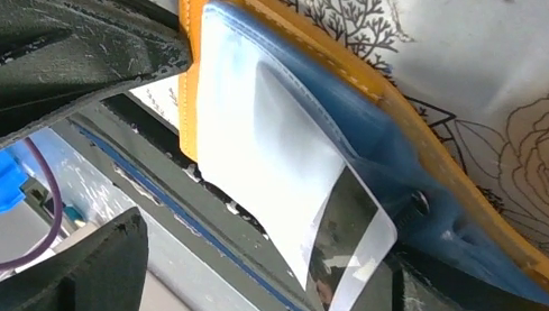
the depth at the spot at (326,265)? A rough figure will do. 128 millimeters
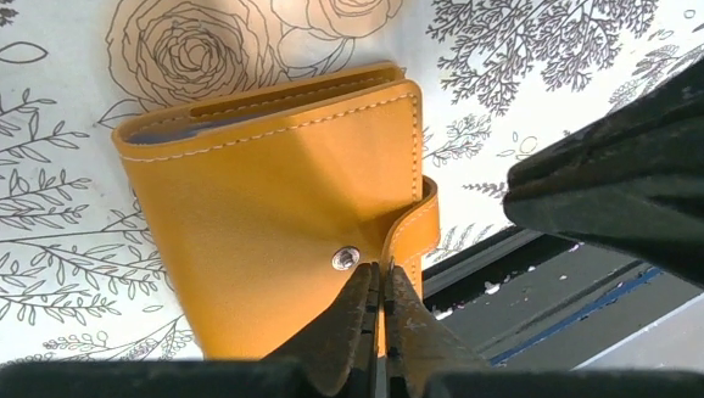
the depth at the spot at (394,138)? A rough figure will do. 140 millimeters
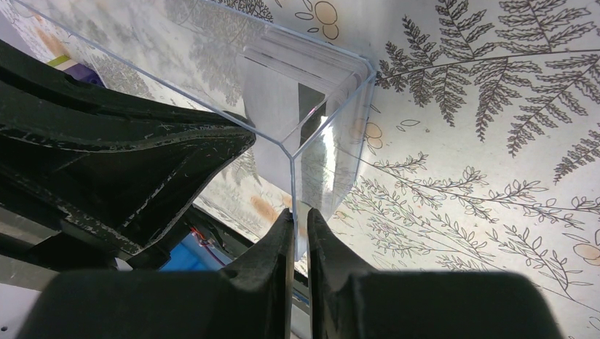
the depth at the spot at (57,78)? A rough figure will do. 111 millimeters
